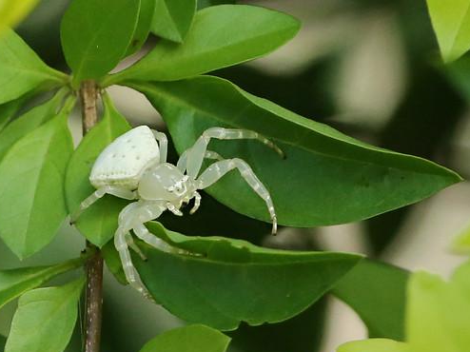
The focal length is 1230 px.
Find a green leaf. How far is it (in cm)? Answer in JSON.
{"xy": [309, 159], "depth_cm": 12.1}
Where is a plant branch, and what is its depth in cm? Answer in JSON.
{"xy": [95, 255], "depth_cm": 13.0}
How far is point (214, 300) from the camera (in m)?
0.120
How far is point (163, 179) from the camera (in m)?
0.153
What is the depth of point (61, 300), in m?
0.126
